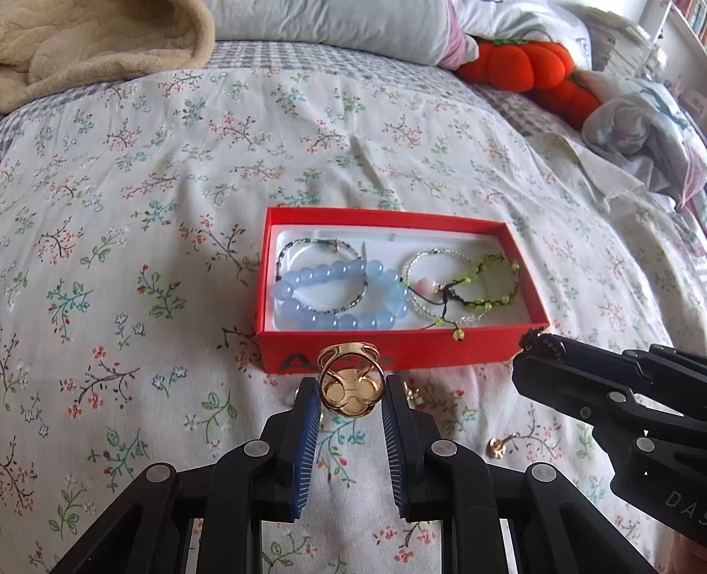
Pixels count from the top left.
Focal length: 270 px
Operator: How far back is the spot at pixel (221, 43) relative to the spot at pixel (119, 128), as seen by the camera?
Robot: The spot at pixel (221, 43) is more remote from the camera than the spot at pixel (119, 128) by 0.180 m.
Operator: What is the distance between the camera and the spot at pixel (295, 488)?
Robot: Judging by eye, the spot at pixel (295, 488) is 0.071 m from the camera.
Operator: Please estimate how far the spot at pixel (295, 488) lies from the spot at pixel (460, 193).
Robot: The distance from the spot at pixel (295, 488) to the spot at pixel (460, 193) is 0.345 m.
Operator: Please determine how far apart the spot at pixel (221, 43) and the spot at pixel (425, 94) are.
Robot: The Euclidean distance from the spot at pixel (221, 43) to the spot at pixel (425, 94) measures 0.457 m.
Operator: In terms of distance from the camera, by what margin does the spot at pixel (341, 242) exceed the spot at pixel (531, 488)?
Robot: The spot at pixel (341, 242) is farther from the camera than the spot at pixel (531, 488) by 0.161 m.
Operator: I'm wondering how far the spot at pixel (119, 128) is from the spot at pixel (531, 488).
Robot: From the spot at pixel (531, 488) to the spot at pixel (119, 128) it is 0.520 m.
Operator: How far back from the lens is the spot at pixel (460, 193)?
Robot: The range from the camera to the spot at pixel (460, 193) is 0.342 m.
